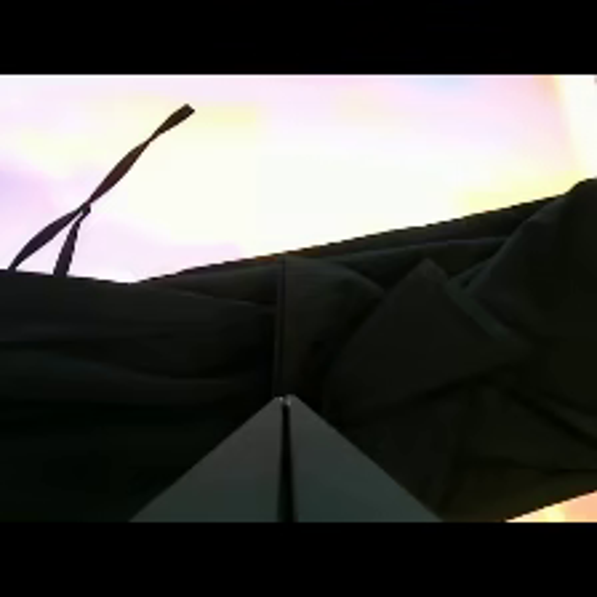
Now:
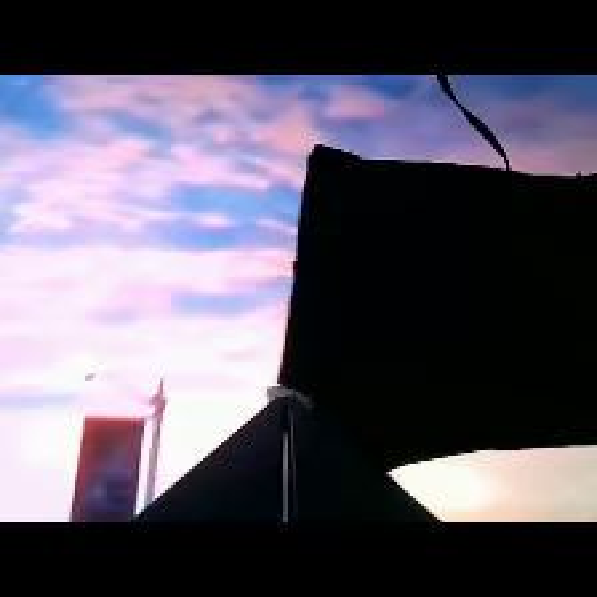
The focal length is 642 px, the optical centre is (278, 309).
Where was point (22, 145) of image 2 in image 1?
out of view
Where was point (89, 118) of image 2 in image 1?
out of view
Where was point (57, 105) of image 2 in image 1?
out of view
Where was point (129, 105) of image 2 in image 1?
out of view
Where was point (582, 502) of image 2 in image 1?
out of view
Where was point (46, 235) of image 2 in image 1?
out of view
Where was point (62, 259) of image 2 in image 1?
out of view
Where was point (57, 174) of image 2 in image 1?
out of view
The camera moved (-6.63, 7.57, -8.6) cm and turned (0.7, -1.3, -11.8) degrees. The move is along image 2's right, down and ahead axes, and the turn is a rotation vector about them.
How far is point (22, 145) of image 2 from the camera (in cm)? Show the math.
Same point in image 1: out of view, so can't triangulate
Estimated depth ≈ 47.8 cm
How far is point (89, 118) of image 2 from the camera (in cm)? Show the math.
Same point in image 1: out of view, so can't triangulate
Estimated depth ≈ 49.7 cm
